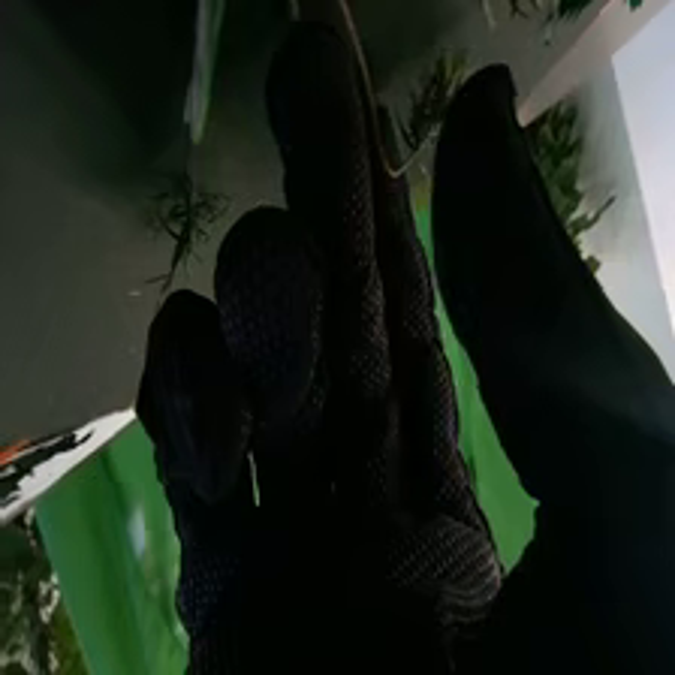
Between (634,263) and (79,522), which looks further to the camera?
(634,263)

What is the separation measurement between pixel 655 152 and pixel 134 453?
126.57 inches

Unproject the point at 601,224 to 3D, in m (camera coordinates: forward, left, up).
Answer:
(2.491, -1.923, 0.459)

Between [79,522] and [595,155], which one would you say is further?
[595,155]

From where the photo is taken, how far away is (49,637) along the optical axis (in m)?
2.181

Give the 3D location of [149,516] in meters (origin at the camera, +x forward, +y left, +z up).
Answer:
(1.291, 0.732, -0.391)

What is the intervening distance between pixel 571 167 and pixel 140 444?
279.4cm

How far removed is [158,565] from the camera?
1.297m

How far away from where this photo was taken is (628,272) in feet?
7.927

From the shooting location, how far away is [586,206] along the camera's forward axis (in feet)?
8.334

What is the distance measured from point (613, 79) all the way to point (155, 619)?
129.18 inches

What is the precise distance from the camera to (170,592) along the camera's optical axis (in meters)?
1.306

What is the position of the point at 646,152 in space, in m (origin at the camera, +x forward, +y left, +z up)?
(2.306, -2.087, 0.702)

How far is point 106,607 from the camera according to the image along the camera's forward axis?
4.103 ft

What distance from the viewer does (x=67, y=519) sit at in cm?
122.7

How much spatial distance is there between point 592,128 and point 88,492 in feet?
10.696

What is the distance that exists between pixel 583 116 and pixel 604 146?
0.193 metres

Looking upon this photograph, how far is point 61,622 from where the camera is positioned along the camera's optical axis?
219.7 cm

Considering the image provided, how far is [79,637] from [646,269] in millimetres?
3391

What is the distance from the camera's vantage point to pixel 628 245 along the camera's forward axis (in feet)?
7.879
